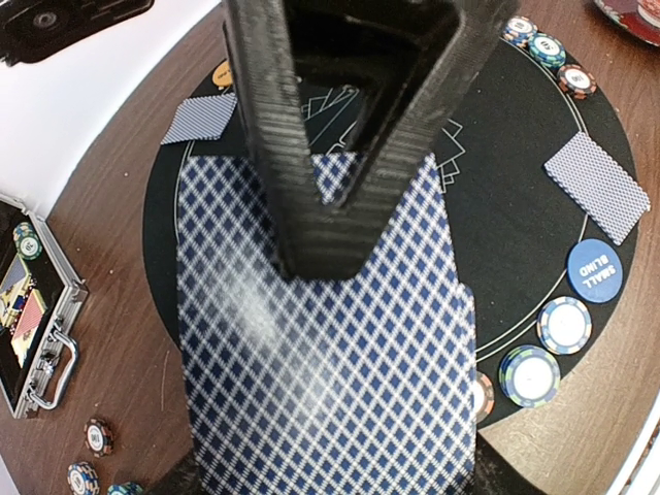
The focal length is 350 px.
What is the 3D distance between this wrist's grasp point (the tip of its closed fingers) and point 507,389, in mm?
153

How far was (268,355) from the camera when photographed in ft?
0.23

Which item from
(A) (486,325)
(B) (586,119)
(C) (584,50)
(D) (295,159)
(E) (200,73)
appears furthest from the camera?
(E) (200,73)

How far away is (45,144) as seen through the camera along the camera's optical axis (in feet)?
1.18

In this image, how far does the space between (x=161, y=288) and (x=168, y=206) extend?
84 mm

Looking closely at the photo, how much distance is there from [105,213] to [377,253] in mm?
401

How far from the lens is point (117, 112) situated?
16.31 inches

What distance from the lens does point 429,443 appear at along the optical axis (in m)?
0.07

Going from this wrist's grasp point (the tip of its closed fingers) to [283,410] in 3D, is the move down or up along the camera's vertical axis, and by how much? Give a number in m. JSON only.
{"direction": "up", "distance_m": 0.021}

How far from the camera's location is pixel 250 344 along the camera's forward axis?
0.226 ft

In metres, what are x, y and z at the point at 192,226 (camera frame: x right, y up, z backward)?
(-0.032, 0.007, -0.070)

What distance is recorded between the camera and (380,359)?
0.230ft

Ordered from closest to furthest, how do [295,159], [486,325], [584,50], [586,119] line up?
[295,159] < [486,325] < [586,119] < [584,50]

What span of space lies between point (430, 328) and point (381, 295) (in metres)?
0.01

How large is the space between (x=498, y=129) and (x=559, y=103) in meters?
0.07

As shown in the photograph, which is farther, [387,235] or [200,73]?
[200,73]

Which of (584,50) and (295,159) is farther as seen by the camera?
(584,50)

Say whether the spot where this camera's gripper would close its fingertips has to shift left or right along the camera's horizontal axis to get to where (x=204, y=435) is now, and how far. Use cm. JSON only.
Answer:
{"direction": "left", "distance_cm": 2.9}

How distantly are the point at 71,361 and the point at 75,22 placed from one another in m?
0.36

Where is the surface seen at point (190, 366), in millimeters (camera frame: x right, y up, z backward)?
(-31, -23, -66)

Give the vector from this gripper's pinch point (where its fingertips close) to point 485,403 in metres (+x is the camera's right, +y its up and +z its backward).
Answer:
(0.094, -0.042, -0.106)

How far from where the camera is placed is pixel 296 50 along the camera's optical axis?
0.295 feet

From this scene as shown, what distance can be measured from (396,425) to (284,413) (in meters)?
0.02

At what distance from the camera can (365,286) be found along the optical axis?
0.07 m

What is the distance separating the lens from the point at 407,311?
73 mm

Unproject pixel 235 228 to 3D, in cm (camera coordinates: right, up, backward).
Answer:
(-2.2, 0.6, -7.1)

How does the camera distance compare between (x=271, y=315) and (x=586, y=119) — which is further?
(x=586, y=119)
